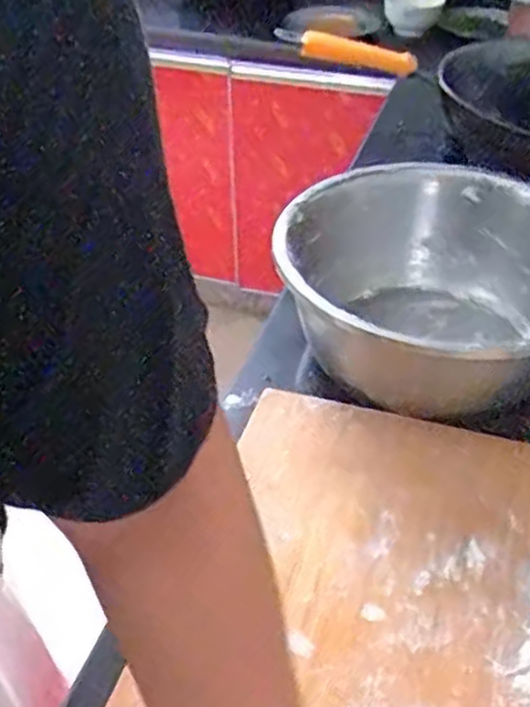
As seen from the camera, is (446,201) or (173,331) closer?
(173,331)

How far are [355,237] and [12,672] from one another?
0.61 metres

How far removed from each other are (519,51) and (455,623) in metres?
1.11

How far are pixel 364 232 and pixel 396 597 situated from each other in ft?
1.60

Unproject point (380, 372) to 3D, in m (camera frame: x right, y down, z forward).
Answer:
(0.115, 0.020, 0.709)

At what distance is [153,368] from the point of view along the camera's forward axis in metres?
0.28

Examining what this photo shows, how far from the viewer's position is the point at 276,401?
2.354 ft

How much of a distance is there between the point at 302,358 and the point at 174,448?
49.5 cm

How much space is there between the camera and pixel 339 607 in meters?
0.54

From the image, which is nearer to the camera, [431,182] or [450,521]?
[450,521]

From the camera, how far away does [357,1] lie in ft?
6.55

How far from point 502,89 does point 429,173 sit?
62.5cm

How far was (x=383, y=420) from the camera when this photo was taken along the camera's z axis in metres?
0.68

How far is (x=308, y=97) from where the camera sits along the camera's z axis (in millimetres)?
1896

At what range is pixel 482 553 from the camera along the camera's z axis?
22.25 inches

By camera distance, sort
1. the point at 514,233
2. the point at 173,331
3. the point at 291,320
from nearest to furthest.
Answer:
1. the point at 173,331
2. the point at 291,320
3. the point at 514,233

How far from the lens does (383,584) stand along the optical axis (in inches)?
21.43

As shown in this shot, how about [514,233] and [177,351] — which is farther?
[514,233]

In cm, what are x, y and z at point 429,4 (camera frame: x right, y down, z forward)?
(38.5, -80.5, 174.0)

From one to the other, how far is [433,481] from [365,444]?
0.07 m

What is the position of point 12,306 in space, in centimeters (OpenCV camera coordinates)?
(-9.3, -1.7, 27.1)

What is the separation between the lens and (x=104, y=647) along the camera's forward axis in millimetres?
492

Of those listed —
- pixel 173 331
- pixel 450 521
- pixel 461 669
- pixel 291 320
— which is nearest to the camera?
pixel 173 331
